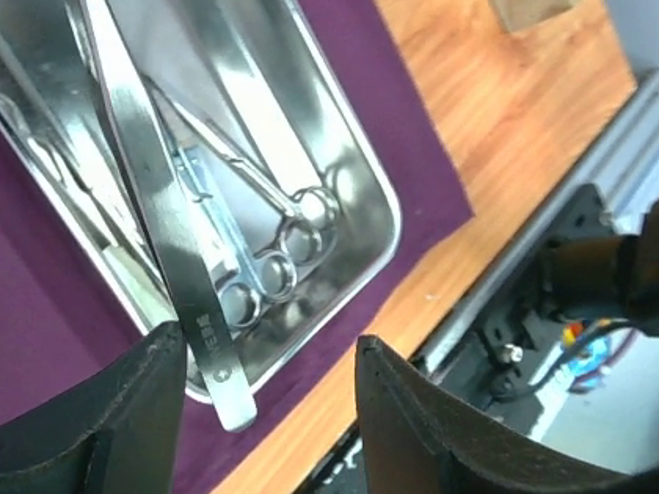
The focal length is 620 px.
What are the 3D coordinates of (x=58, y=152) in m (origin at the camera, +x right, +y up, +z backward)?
(-0.121, 0.042, -0.265)

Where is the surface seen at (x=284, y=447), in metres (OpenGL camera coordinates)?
(-0.025, -0.112, -0.337)

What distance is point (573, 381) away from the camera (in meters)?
0.520

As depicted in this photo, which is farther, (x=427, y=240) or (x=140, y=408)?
(x=427, y=240)

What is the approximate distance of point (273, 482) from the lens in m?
0.330

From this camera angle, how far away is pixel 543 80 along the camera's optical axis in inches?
20.80

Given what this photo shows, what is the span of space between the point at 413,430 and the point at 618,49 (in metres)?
0.628

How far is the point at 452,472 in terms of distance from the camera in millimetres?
69

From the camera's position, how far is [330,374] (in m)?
0.360

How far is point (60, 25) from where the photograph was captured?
0.271m

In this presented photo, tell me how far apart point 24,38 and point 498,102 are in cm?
34.6

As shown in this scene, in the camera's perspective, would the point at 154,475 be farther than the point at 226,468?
No

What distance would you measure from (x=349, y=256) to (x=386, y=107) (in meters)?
0.109

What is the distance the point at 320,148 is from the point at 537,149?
0.243m

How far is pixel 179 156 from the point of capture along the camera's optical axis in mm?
301

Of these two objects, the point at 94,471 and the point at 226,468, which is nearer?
the point at 94,471

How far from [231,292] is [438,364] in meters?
0.175

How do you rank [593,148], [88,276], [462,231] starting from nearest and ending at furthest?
[88,276] → [462,231] → [593,148]

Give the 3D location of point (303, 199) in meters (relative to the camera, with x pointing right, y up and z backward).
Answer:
(-0.015, 0.027, -0.351)

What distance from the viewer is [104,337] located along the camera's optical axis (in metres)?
0.273

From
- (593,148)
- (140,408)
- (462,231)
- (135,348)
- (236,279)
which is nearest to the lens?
(140,408)

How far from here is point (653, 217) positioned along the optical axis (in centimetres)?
42.5

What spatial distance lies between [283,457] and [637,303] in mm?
254
